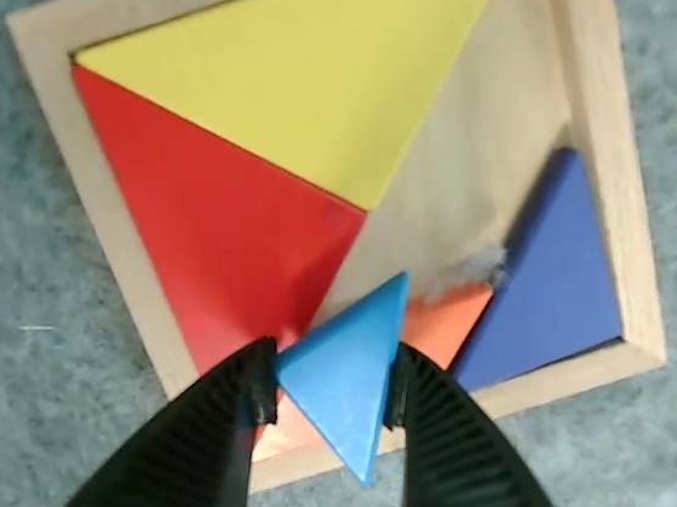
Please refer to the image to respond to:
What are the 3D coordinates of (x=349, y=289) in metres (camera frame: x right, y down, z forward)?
(0.003, 0.009, 0.132)

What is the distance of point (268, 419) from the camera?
0.361 feet

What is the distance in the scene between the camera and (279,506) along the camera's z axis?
0.491 feet

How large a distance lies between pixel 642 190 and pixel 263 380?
0.096 metres

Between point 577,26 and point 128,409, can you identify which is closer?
point 577,26

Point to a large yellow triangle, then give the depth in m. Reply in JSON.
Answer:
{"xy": [309, 75], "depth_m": 0.113}

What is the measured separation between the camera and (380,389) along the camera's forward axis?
0.369 ft

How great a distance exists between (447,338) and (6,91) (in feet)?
0.371

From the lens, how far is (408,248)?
131 millimetres

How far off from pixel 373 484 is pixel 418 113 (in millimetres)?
100

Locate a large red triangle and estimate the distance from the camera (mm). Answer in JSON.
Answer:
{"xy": [211, 234], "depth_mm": 118}

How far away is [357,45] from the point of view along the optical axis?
4.43 inches

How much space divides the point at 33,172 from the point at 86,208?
0.018 m

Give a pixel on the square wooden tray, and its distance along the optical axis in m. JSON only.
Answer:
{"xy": [66, 111], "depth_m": 0.111}

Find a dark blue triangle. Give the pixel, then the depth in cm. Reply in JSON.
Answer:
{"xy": [545, 281], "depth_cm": 13.0}

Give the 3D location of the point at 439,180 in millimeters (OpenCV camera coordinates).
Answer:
(24, -17, 128)

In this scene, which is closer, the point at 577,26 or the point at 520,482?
the point at 520,482

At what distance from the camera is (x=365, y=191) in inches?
4.70

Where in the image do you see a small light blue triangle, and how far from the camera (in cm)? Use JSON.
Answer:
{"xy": [344, 376], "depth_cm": 11.2}

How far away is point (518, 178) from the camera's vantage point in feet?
0.426

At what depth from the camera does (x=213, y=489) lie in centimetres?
8.1
